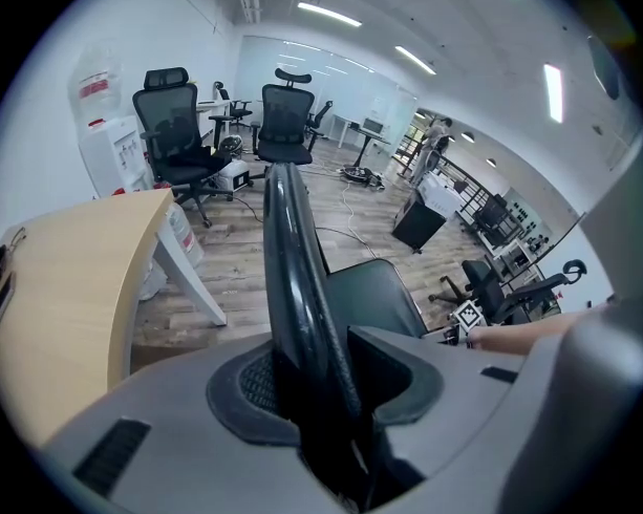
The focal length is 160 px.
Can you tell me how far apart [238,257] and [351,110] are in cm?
521.3

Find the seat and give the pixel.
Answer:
[371, 296]

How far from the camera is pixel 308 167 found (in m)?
2.292

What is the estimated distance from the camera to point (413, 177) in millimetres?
3267

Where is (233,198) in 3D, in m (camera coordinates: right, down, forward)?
(-0.870, -0.572, 1.389)

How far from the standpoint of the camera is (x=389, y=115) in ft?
12.449

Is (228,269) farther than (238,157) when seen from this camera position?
No

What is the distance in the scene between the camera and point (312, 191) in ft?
6.026

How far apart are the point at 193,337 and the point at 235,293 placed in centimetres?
34.9

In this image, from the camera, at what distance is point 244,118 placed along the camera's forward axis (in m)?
2.989

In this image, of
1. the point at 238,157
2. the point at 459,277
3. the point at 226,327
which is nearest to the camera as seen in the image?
the point at 226,327

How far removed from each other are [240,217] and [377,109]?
5365 millimetres

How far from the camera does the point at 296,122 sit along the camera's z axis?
135.6cm

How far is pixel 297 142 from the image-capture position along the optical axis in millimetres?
1538

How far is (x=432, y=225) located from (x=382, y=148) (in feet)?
16.582

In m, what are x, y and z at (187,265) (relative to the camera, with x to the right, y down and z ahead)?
(-0.381, 0.027, 0.371)

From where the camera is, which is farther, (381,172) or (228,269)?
(381,172)

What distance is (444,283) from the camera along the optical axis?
1503mm
